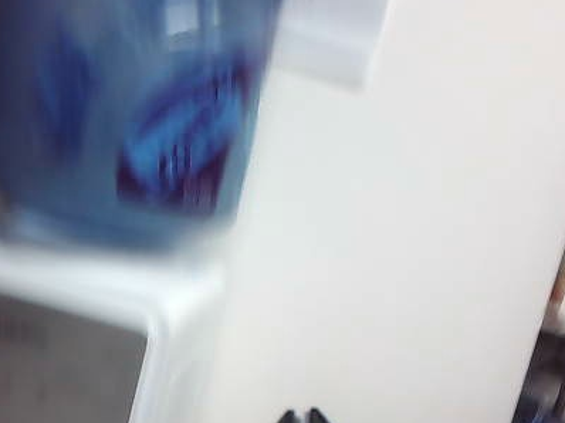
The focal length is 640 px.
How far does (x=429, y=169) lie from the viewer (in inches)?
24.00

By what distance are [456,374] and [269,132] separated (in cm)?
30.6

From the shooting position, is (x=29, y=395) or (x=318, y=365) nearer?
(x=29, y=395)

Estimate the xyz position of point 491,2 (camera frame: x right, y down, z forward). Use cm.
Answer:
(18.4, -18.3, 58.1)

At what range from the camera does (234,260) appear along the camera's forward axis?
0.633 meters

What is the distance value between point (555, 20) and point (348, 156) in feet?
0.703

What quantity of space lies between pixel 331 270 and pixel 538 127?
0.762ft

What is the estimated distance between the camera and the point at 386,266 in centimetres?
62.8

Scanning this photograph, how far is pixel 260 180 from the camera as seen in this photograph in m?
0.619

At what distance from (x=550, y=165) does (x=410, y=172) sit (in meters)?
0.127

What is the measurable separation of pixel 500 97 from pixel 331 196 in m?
0.177

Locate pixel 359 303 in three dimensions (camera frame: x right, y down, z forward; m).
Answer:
(0.077, 0.091, 0.636)

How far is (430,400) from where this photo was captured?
2.135 feet

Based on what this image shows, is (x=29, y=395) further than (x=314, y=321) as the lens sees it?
No

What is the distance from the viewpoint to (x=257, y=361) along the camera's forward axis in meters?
0.651

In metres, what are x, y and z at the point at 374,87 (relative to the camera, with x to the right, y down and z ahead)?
(0.084, -0.113, 0.600)

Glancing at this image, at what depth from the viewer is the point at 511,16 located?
58.1cm

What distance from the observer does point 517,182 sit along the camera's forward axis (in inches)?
23.88

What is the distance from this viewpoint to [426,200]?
615 millimetres

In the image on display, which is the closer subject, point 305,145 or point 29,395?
point 29,395

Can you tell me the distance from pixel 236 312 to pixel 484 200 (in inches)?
10.42
